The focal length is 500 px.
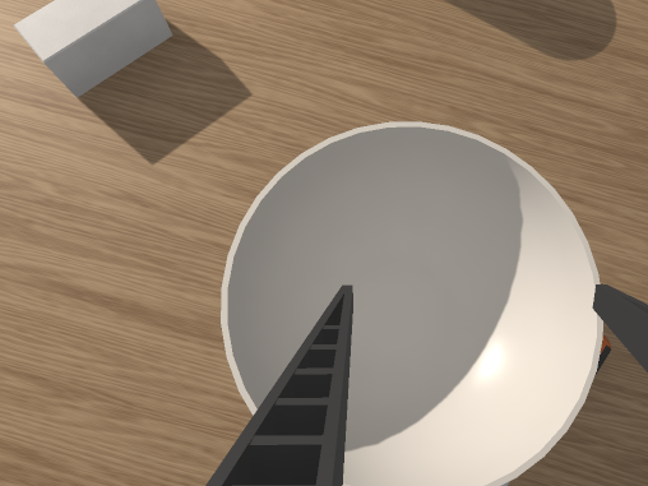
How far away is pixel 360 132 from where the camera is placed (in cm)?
26.3

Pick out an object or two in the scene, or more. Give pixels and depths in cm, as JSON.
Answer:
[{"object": "bowl", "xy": [429, 304], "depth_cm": 31.0}, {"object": "block", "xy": [96, 28], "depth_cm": 32.3}]

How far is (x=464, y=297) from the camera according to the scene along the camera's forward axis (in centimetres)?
30.9

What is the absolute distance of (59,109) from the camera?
35.5cm

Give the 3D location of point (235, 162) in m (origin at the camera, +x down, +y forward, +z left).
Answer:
(-0.053, 0.342, 0.057)

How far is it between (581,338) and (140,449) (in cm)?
25.1

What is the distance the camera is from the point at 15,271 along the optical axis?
0.328 m

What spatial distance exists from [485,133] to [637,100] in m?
0.117

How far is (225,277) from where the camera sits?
0.245m

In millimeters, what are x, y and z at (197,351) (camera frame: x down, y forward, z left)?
(66, 312, 75)

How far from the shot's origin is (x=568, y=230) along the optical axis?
0.251 meters

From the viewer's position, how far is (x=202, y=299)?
32.0 cm

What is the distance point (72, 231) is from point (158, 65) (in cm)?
12.6

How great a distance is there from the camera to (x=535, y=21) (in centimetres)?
36.4
